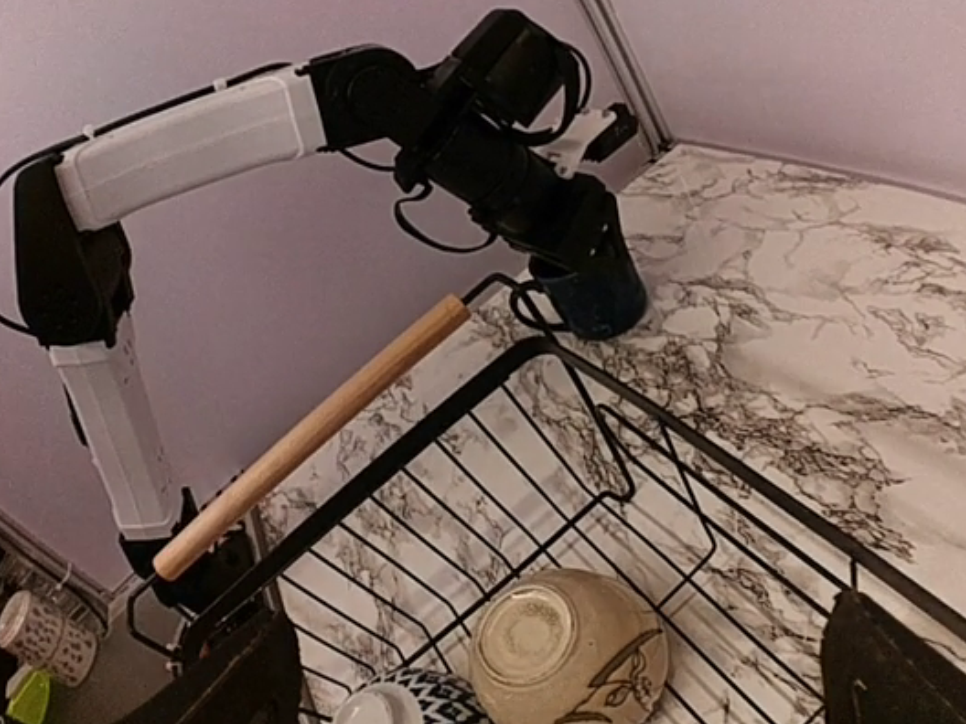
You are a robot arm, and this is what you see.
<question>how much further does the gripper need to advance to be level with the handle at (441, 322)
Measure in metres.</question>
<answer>Roughly 0.257 metres.</answer>
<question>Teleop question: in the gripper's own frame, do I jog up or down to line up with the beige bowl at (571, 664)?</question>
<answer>Down.</answer>
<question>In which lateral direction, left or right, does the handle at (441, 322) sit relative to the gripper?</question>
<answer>Left.</answer>
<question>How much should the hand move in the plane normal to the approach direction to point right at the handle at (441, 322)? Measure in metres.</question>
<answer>0.061 metres left and 0.061 metres down.</answer>
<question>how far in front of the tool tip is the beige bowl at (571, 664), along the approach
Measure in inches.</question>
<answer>Roughly 4.7 inches.</answer>
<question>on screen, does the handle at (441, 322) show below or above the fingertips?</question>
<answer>Above.</answer>
